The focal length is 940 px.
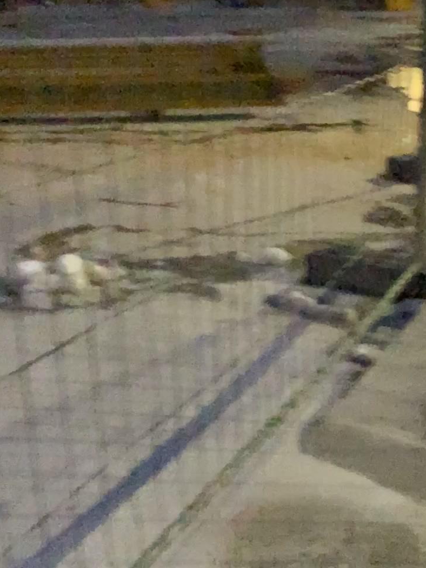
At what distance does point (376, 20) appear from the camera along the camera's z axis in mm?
3315

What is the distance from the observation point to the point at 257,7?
7.87 ft

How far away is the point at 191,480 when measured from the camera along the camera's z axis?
8.96 feet

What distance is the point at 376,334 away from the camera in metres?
3.63

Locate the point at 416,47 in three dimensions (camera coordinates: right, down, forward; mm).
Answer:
(832, -965, 3827)

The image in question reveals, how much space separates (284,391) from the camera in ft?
10.6

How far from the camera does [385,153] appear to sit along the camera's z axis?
11.8 feet

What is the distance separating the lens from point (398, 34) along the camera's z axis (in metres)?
3.56

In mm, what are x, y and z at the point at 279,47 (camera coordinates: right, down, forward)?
(183, -643, 2571)

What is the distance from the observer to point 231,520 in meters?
2.52

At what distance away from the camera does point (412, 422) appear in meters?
2.96
